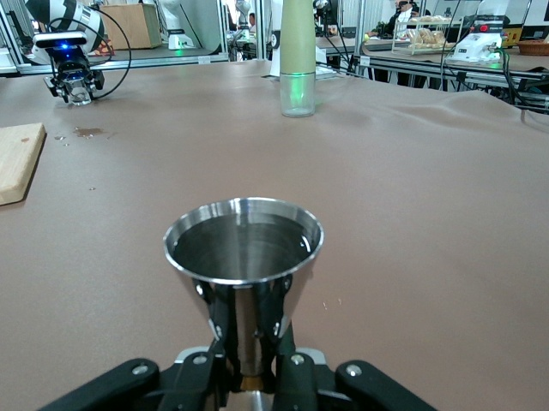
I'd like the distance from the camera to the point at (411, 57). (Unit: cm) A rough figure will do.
179 cm
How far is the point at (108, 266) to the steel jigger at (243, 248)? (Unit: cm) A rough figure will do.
20 cm
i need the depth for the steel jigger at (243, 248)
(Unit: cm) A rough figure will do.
12 cm
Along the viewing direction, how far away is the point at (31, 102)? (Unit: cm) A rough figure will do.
91 cm
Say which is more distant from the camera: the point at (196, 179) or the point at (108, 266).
The point at (196, 179)
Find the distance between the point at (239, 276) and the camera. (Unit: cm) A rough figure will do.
12 cm
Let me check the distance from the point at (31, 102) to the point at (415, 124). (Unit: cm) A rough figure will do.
100 cm
